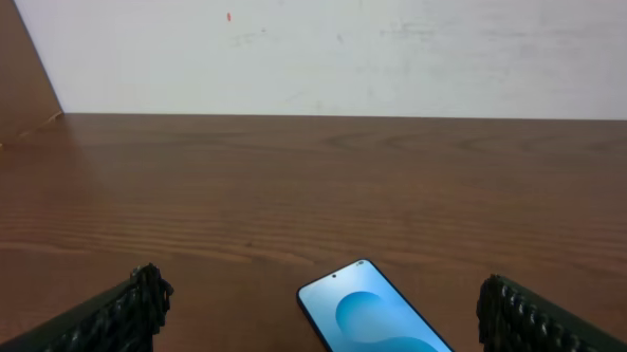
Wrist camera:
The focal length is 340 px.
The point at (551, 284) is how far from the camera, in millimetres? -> 292mm.
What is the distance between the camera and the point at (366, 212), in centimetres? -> 38.3cm.
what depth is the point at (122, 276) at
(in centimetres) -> 31.5cm.
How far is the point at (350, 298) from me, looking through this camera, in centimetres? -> 27.8cm.
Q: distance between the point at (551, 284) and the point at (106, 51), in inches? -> 27.6in.
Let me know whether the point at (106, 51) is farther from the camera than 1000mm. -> No.
